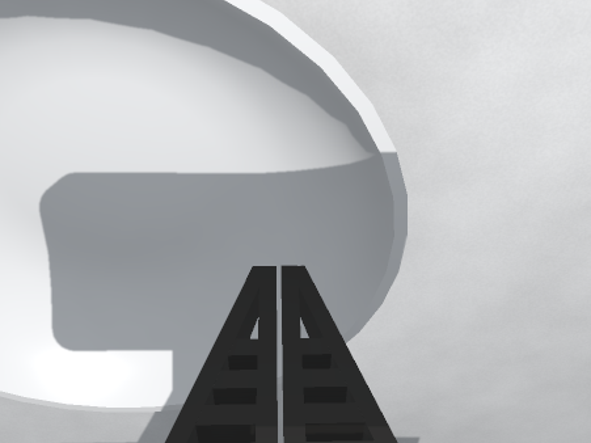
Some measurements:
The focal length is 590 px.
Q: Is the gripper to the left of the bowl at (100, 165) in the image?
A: No.
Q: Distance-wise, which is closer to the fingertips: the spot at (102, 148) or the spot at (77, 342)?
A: The spot at (102, 148).
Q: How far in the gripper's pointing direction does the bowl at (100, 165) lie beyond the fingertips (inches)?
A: About 1.6 inches.
